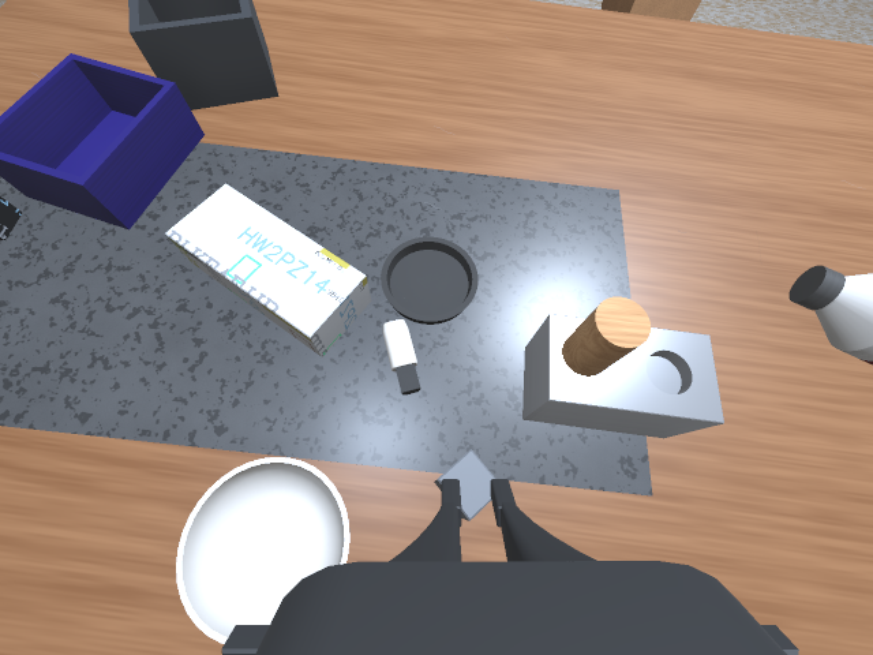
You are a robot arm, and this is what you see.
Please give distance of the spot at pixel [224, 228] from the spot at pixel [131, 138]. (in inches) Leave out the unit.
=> 4.3
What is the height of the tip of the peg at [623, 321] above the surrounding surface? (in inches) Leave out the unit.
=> 1.8
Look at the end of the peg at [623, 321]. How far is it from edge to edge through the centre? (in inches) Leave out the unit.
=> 1.0
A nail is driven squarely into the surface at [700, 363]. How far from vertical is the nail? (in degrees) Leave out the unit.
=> 0
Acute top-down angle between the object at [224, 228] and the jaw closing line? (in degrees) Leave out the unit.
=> 35
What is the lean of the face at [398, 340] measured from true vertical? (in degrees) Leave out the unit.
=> 89
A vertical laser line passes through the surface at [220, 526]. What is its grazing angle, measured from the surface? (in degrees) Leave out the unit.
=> 44
